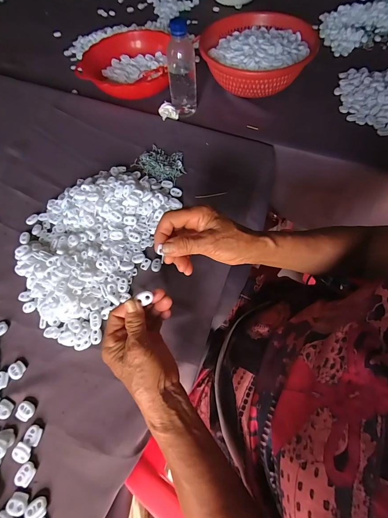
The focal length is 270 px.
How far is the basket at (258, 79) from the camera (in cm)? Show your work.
Edges: (198, 50), (318, 50)
Real span ≈ 28.1 cm
Apparent span = 318 − 198 = 120 px
Depth = focal length × real span / apparent span = 270 × 28.1 / 120 = 63.2 cm
